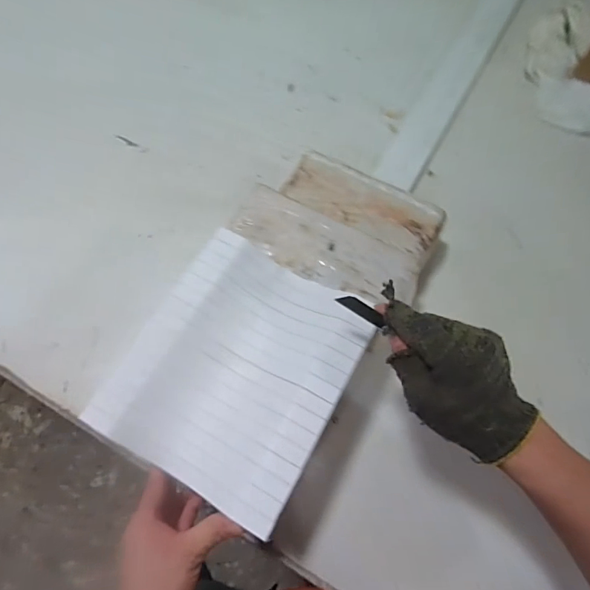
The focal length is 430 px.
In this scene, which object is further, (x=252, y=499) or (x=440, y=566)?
(x=440, y=566)

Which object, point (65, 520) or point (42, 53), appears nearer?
point (42, 53)

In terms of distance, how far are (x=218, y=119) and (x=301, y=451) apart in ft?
1.830

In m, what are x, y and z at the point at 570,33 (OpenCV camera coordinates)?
(0.483, -0.459, 0.760)

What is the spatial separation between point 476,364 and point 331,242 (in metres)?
0.234

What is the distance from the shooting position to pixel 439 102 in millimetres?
703

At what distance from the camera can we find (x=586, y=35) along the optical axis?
0.732 m

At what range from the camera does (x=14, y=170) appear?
0.678m

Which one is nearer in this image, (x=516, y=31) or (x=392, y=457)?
(x=392, y=457)

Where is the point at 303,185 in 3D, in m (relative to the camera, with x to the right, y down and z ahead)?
(0.011, -0.146, 0.575)

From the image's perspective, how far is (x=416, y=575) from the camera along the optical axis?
46.6 centimetres

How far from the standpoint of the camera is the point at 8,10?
797 mm

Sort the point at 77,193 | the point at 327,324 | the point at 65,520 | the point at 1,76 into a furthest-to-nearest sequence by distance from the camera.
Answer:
the point at 65,520 > the point at 1,76 > the point at 77,193 > the point at 327,324

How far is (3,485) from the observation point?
127.6 centimetres

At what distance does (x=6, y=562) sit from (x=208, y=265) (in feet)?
4.336

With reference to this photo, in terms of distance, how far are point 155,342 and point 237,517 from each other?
0.571 feet

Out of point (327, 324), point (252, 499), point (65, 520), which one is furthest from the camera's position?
point (65, 520)

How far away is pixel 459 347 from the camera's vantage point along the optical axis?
0.319 metres

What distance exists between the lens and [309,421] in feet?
1.272

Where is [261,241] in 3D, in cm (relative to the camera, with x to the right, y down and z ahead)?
(-3.9, -6.2, 50.2)

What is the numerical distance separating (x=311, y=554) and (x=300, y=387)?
208 mm

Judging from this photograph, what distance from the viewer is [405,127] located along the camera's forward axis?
0.699 m

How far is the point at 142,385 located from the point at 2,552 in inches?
49.37
